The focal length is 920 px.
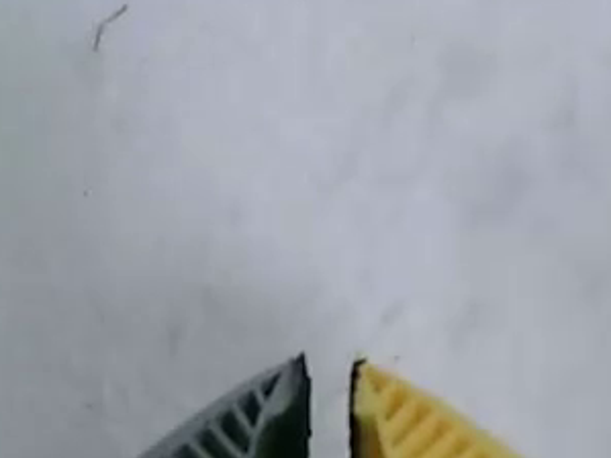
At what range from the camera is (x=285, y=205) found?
193 mm

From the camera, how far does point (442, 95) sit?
200 millimetres

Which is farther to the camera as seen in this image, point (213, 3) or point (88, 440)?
point (213, 3)

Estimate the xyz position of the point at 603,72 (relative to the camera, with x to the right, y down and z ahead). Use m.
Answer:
(0.066, -0.034, 0.198)

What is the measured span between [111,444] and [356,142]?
0.256ft

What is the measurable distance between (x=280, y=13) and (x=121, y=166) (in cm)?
5.1

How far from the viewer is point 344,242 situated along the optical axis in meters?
0.19

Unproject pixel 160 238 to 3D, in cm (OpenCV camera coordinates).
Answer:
(-3.0, 0.2, 19.3)

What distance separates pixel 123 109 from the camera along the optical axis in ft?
0.68

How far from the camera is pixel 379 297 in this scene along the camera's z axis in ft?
0.60

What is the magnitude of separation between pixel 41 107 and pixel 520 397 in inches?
4.75

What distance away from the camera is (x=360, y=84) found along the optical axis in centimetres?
20.3

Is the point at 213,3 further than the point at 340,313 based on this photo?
Yes

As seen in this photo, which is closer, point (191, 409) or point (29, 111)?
point (191, 409)

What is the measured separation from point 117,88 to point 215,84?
22 millimetres

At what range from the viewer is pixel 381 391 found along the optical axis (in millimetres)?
127

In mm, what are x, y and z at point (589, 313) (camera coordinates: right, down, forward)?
(55, 17, 176)

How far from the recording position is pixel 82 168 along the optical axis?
0.20 metres

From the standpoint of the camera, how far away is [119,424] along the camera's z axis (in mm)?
178

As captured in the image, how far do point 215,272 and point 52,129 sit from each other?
5.1 centimetres

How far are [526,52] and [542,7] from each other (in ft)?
0.04
